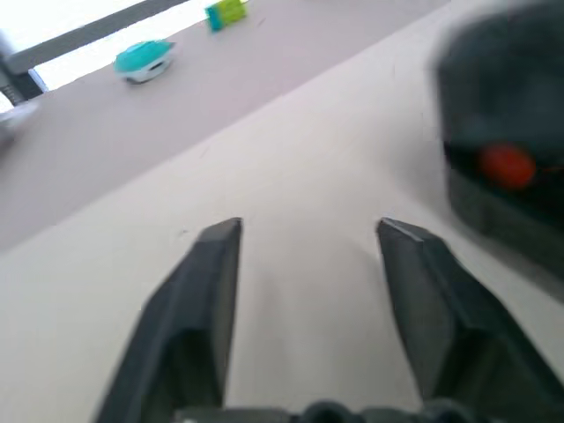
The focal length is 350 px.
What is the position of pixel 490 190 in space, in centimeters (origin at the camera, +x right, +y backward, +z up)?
(6.6, -10.8, 0.7)

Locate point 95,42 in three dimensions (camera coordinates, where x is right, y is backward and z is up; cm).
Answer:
(-36.6, -68.0, 33.8)

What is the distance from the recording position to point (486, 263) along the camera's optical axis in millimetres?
117

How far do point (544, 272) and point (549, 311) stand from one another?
0.050 ft

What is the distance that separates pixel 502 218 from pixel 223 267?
8.9 cm

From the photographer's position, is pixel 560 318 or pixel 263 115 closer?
pixel 560 318

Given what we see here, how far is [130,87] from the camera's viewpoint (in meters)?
0.422

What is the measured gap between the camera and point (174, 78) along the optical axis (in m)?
0.400

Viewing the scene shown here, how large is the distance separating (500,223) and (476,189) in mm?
13

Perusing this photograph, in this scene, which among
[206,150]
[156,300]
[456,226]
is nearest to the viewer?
[156,300]

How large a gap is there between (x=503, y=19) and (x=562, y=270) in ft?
0.270

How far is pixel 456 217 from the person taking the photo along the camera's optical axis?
0.135 metres

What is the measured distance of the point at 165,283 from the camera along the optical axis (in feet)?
0.230

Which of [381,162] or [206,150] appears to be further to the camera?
[206,150]

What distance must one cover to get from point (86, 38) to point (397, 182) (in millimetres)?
737

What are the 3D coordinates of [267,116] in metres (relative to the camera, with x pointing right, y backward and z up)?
(-0.009, -0.238, 0.066)

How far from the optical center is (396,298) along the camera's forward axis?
9.2 cm

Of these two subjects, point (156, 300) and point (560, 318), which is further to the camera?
point (560, 318)

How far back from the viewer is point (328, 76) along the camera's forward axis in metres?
0.256

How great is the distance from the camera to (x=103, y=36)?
0.671m

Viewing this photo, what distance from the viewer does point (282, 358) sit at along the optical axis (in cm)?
10.3

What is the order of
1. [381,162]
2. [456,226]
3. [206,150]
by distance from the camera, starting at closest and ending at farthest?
[456,226]
[381,162]
[206,150]

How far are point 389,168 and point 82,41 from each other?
0.729m
